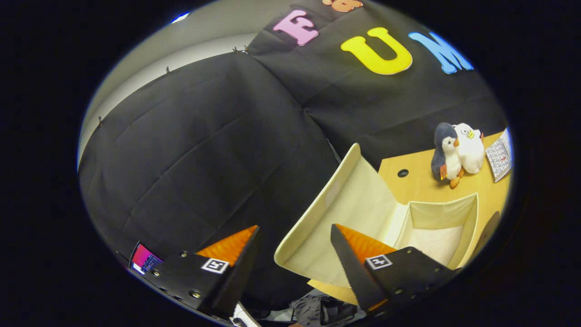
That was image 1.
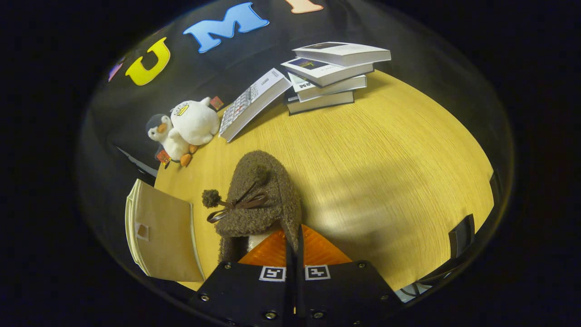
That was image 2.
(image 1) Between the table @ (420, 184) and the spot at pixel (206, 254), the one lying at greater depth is the table @ (420, 184).
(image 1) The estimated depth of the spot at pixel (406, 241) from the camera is twelve inches.
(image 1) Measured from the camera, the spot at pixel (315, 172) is thirty-four inches away.
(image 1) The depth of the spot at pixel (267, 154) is twenty-nine inches.
